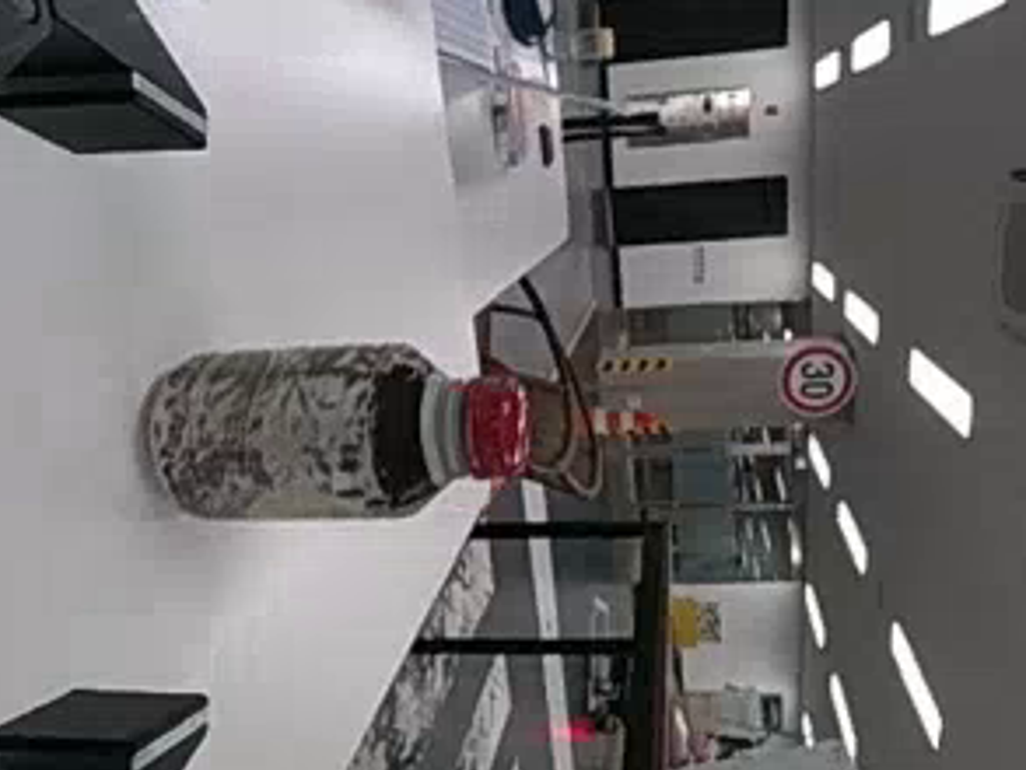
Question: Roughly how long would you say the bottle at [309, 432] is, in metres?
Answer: Roughly 0.135 metres.

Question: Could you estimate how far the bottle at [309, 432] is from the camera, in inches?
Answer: Depth: 10.1 inches.

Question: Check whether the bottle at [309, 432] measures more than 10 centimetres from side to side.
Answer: no

